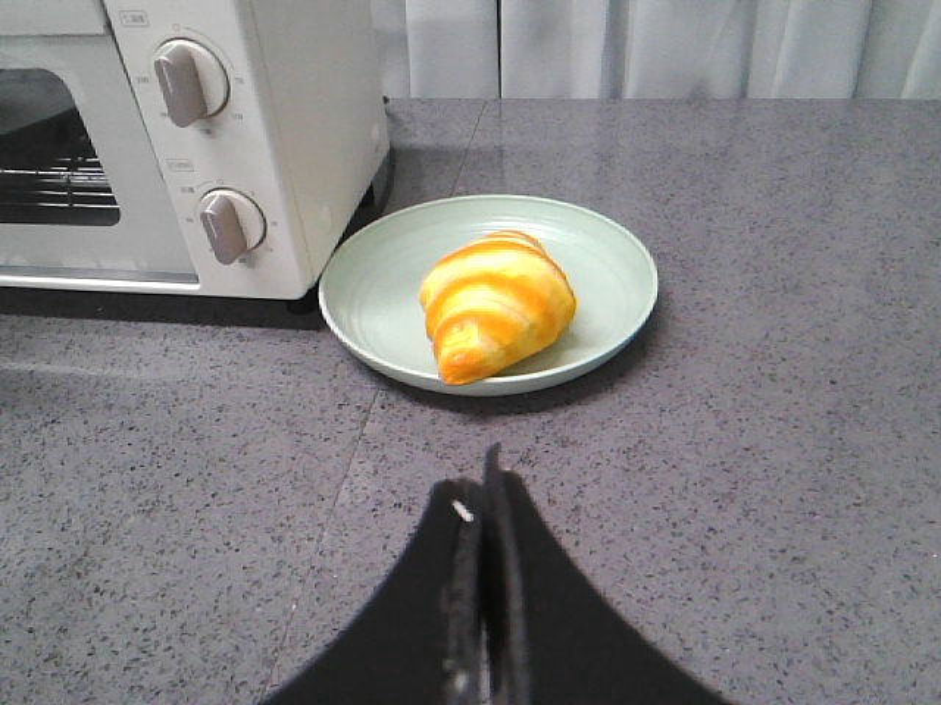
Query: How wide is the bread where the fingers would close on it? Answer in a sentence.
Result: The real-world width of the bread is close to 7.6 centimeters.
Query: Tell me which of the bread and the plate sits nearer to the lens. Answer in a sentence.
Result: Of the bread and the plate, nearest the camera position is the bread.
